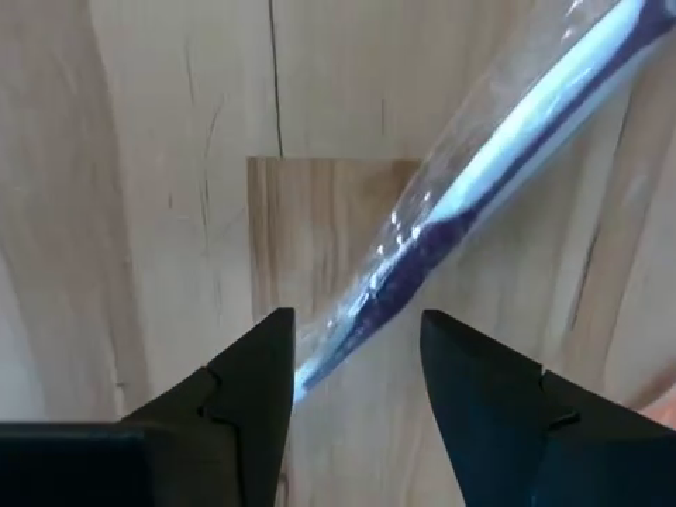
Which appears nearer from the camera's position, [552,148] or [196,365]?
[552,148]

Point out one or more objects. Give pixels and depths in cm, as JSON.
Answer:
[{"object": "wrapped purple toothbrush", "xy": [480, 155], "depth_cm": 10.8}]

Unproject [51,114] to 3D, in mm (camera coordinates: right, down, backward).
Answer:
(-67, -33, -103)

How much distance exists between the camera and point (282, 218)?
114mm

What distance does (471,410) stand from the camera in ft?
0.26

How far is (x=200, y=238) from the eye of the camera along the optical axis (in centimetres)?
11.6

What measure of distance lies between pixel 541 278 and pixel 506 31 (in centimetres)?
6.1

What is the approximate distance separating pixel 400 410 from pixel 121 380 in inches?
3.29

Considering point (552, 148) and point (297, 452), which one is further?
point (297, 452)

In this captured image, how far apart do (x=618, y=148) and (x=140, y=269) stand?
12.2 cm

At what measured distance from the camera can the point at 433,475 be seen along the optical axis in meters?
0.15

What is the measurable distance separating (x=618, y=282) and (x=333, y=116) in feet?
0.28

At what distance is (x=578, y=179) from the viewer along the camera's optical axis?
112 mm

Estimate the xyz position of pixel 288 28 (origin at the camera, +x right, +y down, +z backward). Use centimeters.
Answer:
(-1.1, -4.9, -9.8)

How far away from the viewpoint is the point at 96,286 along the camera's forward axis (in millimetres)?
120

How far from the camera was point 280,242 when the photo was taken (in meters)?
0.12

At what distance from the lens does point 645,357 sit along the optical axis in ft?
0.43

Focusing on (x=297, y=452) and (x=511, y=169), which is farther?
(x=297, y=452)
